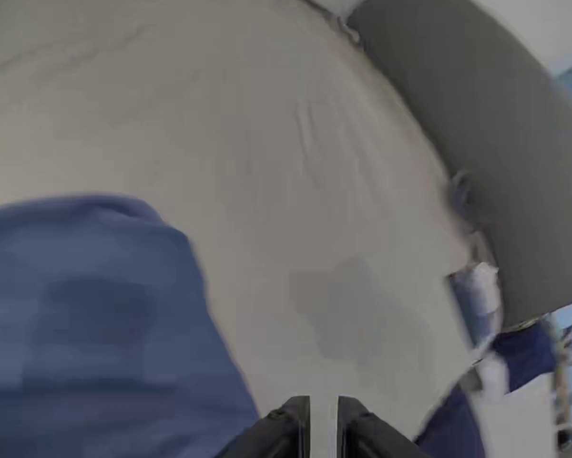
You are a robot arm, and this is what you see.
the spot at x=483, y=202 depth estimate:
66.0cm
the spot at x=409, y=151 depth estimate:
63.3cm
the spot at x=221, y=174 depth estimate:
22.9cm
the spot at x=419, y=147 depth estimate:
73.3cm
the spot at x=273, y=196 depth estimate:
25.5cm
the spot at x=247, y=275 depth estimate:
20.1cm
